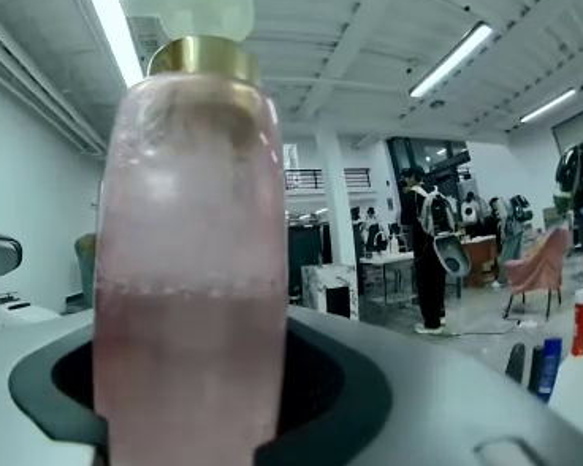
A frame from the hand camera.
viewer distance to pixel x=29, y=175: 1.36 metres.
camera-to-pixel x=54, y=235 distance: 1.86 metres.
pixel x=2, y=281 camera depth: 1.08 metres.
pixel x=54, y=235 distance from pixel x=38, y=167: 0.84 metres.
